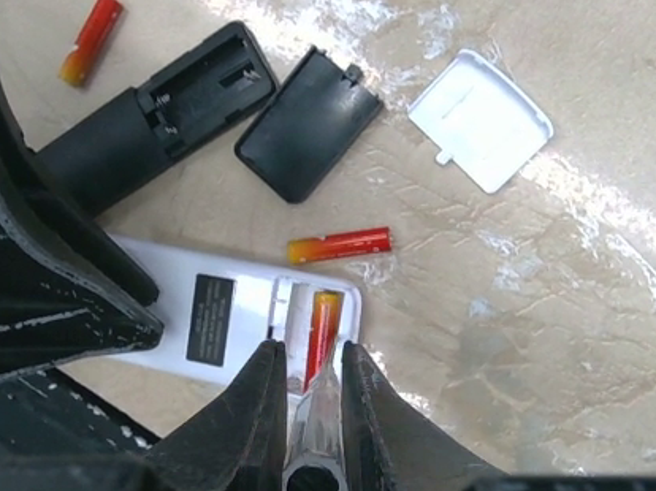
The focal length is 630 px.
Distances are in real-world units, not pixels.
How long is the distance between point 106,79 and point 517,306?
8.18 inches

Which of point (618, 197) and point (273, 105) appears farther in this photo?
point (273, 105)

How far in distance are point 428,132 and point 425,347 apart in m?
0.088

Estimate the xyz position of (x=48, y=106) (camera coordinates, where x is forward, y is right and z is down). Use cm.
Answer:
(29.6, -13.2, -6.5)

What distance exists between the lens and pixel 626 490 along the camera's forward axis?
0.033 m

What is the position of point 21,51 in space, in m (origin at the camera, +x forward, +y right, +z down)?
(0.300, -0.147, -0.093)

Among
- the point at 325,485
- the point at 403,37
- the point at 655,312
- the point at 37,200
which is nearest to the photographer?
the point at 325,485

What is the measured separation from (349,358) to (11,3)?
0.271 meters

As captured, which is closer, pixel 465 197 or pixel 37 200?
pixel 37 200

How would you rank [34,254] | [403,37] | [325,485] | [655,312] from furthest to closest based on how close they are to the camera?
[403,37] > [655,312] > [34,254] > [325,485]

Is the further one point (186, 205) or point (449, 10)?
point (186, 205)

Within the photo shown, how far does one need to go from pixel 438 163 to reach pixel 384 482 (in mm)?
198

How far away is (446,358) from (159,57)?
0.599ft

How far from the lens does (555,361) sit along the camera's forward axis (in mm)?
244

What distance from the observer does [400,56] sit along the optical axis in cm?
26.0

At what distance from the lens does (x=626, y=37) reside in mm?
241

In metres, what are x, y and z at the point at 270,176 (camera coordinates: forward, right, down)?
(0.265, -0.024, -0.029)

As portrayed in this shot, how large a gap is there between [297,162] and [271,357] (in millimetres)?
146

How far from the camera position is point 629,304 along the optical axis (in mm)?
239

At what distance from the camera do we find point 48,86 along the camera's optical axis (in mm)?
296

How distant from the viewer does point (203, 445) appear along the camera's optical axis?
0.084m

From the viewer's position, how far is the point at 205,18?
0.279 meters

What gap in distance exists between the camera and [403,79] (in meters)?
0.260
